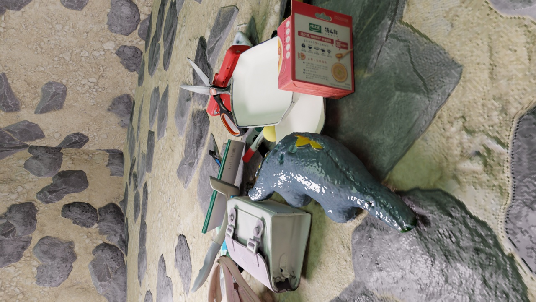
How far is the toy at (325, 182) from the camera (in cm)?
58.2
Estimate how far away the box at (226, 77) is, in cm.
98.0
